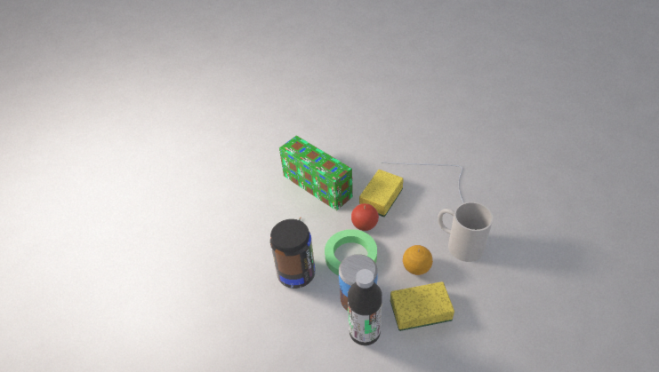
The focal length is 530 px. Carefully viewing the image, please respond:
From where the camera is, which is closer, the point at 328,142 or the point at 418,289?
the point at 418,289

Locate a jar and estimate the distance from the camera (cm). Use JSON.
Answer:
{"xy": [293, 253], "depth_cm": 101.7}

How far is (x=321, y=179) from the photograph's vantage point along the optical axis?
1210mm

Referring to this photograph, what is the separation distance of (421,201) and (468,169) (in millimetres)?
166

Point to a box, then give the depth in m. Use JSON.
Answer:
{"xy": [317, 172], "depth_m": 1.205}

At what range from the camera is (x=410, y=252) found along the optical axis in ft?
3.570

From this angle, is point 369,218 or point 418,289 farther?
point 369,218

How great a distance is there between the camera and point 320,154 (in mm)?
1239

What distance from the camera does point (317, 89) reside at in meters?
1.579

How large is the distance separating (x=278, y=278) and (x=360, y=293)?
0.258 metres

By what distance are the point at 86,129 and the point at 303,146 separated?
2.186ft

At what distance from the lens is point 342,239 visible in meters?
1.166

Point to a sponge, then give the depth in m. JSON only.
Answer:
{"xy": [381, 191], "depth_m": 1.229}

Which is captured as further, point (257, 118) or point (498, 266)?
point (257, 118)

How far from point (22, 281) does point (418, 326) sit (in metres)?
0.846

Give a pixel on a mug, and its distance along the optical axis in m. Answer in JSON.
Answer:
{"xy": [464, 238], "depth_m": 1.079}

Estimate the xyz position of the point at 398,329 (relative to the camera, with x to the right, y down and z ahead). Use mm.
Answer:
(135, 281, 1026)

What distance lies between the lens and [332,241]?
1.156m

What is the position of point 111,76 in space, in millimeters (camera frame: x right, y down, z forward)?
(-679, -341, 1672)

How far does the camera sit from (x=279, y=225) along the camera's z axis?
41.18 inches

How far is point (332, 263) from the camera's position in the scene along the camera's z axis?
1.117m
